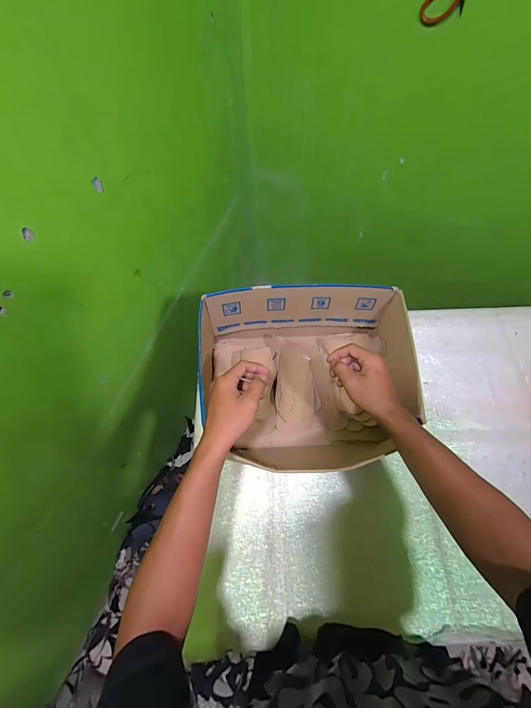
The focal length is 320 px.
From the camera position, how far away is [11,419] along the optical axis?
0.54m

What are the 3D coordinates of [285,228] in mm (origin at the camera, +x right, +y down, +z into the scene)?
(84, -516, 1322)

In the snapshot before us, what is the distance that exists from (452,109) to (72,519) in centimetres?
140.2

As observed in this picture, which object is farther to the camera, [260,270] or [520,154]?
[260,270]

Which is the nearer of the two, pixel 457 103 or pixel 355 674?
pixel 355 674

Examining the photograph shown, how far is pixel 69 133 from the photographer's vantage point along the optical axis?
476mm

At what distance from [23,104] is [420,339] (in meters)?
0.77

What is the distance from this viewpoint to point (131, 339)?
769 mm

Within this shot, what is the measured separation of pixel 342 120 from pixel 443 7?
31.6 cm

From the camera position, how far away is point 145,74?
564 millimetres

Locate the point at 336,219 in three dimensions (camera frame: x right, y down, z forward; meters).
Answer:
(0.271, -0.509, 1.214)

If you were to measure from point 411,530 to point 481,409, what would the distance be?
11.12 inches

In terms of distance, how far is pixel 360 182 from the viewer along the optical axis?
1065 millimetres

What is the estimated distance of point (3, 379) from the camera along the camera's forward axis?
506 millimetres

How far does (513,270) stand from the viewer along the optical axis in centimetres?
121.7

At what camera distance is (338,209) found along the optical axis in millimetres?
1178

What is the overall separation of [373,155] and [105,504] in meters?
1.32

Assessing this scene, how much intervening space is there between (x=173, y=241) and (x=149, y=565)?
0.71 metres

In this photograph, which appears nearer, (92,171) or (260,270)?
(92,171)

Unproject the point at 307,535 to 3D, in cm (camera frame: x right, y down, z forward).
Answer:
(7.5, 32.3, 57.0)

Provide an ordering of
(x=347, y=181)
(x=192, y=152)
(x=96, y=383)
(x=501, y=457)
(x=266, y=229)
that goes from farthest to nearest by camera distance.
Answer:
1. (x=266, y=229)
2. (x=347, y=181)
3. (x=192, y=152)
4. (x=96, y=383)
5. (x=501, y=457)

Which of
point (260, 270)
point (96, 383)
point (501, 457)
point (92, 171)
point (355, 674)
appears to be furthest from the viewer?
point (260, 270)

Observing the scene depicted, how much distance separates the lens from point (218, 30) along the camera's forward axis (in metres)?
0.72
